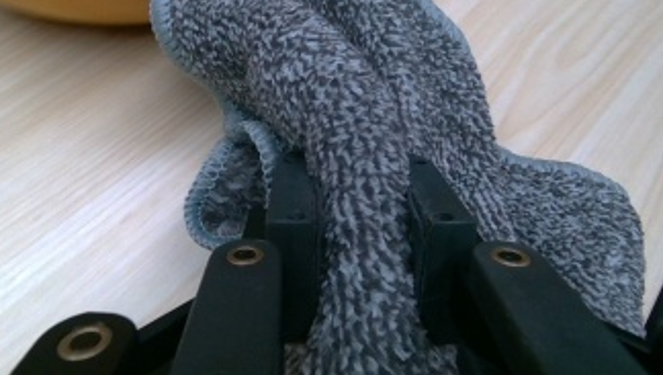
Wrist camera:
How much distance separates the camera from the surface at (115,199), in inches? Just the number.

5

how far is the surface at (471,146) from the surface at (140,314) in real life
In inches, please. Just the number.

4

Which is at a greater distance from the camera, the surface at (463,253) or the surface at (140,314)?

surface at (140,314)

Quick one: depth of the surface at (142,320), in inches? Just the number.

5

Depth ordering question: the surface at (635,162) in front of the surface at (471,146) relative to the camera?

no

How far into the scene is the surface at (453,314), counting from the camera, in inches? Just the number.

3

